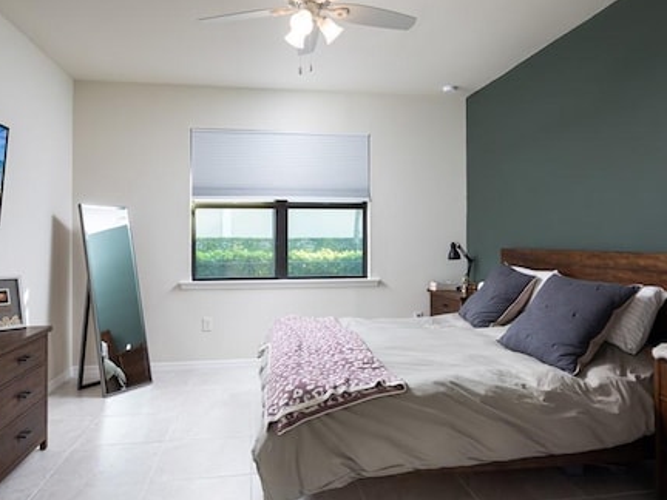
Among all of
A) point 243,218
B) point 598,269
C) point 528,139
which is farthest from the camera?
point 243,218

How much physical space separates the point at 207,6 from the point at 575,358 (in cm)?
280

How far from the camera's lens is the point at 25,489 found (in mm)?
1972

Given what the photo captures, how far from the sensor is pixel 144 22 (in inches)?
108

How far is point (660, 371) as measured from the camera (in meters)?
1.84

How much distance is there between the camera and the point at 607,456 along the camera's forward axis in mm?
1909

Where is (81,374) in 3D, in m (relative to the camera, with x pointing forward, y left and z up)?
(3.36, 2.06, -1.02)

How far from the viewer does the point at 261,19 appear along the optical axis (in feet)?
8.90

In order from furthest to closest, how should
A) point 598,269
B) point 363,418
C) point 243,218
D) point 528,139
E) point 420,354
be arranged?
point 243,218
point 528,139
point 598,269
point 420,354
point 363,418

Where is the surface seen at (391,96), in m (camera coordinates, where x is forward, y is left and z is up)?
(4.20, -0.56, 1.49)

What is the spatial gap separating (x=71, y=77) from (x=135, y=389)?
2.70 meters

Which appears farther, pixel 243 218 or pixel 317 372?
pixel 243 218

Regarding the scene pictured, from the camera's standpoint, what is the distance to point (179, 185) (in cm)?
384

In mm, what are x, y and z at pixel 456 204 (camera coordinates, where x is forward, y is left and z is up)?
(4321, -1231, 448)

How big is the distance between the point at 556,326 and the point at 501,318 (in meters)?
0.73

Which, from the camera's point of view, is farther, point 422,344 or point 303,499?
point 422,344

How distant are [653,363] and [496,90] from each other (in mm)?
2690

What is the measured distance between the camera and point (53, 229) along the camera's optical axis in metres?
3.36

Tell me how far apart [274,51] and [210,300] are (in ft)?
7.13

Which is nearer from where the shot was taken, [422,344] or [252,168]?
[422,344]

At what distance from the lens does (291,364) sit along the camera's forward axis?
6.43 ft

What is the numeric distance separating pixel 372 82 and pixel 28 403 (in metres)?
3.45

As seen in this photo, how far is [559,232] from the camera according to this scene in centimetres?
310
